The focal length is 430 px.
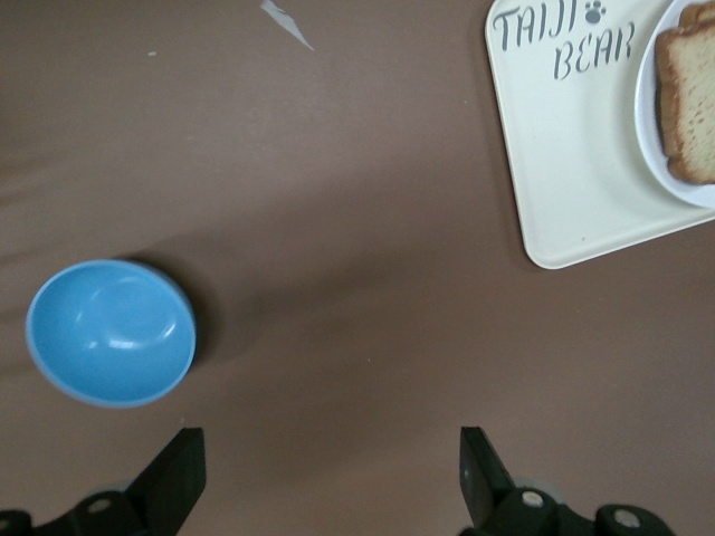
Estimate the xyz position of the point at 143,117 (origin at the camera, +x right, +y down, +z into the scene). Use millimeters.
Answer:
(-188, -134, 371)

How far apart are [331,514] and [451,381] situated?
0.699 ft

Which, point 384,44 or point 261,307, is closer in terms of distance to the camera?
point 384,44

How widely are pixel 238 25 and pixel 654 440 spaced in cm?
64.3

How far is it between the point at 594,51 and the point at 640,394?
383mm

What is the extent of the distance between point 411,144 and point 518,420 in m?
0.333

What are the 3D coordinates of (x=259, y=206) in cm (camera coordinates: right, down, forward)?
(-9.4, -6.2, 40.1)

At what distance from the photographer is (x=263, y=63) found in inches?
14.60

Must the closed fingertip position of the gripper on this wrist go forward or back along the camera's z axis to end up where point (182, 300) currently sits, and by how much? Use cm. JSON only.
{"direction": "forward", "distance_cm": 20.5}

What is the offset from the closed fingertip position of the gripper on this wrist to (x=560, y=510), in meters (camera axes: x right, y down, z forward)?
(0.057, -0.007, -0.064)

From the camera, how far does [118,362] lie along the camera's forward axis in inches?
15.88

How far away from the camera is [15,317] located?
15.85 inches

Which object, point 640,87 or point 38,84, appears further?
point 640,87

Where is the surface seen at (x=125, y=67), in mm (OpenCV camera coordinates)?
(-197, -172, 360)

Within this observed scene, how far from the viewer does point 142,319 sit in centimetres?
40.4

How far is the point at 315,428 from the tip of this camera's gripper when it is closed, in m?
0.325

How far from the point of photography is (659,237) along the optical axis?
18.00 inches

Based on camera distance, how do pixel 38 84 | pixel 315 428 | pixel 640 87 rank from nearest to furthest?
pixel 38 84 → pixel 640 87 → pixel 315 428

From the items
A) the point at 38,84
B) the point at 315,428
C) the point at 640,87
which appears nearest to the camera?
the point at 38,84

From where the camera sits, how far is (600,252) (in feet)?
1.482

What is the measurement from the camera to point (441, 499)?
514mm

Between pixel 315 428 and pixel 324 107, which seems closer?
pixel 324 107

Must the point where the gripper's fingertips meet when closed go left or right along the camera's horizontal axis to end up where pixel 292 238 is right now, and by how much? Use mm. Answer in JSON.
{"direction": "left", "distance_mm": 55}

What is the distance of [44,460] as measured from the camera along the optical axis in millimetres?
444

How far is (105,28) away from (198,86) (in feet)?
0.268

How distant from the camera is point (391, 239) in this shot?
42.4 centimetres

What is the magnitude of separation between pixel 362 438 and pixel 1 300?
1.242 feet
